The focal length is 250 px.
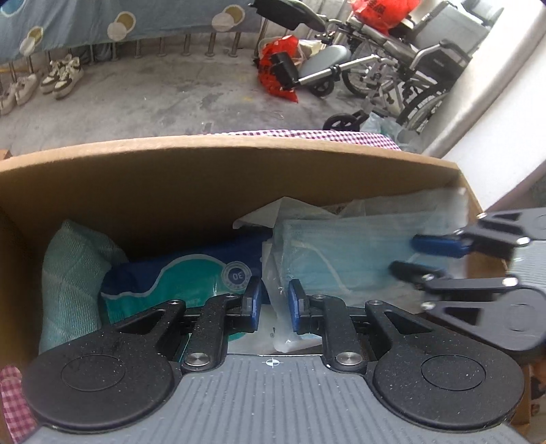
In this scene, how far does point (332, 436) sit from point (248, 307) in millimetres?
64

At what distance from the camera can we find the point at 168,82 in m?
0.966

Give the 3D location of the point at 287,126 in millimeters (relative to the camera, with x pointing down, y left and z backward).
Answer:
(-428, -56, -1053)

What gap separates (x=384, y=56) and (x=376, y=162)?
37.53 inches

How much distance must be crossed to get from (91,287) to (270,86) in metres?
1.202

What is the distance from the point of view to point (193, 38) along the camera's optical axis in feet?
3.457

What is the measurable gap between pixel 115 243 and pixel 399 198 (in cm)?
21.1

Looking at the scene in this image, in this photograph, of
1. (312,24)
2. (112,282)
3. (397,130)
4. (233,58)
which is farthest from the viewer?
(233,58)

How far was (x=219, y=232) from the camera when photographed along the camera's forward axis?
0.168m

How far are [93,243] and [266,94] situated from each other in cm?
118.8

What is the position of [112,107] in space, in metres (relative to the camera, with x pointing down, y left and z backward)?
(-0.482, 0.659, -0.809)

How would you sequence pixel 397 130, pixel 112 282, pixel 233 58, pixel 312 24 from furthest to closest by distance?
pixel 233 58 → pixel 397 130 → pixel 312 24 → pixel 112 282

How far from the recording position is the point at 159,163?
102 millimetres

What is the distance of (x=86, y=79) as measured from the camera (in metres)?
0.837

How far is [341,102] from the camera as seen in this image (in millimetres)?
1287

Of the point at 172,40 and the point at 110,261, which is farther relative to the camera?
the point at 172,40

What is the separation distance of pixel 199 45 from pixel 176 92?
434mm

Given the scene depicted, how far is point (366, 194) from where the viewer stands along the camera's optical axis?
0.177 meters

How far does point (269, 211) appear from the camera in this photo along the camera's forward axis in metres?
0.160

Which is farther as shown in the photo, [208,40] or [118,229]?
[208,40]

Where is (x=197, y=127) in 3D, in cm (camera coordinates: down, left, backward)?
(-37.2, 29.4, -89.0)

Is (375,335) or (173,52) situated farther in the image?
(173,52)

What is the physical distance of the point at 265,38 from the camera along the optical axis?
116.5cm
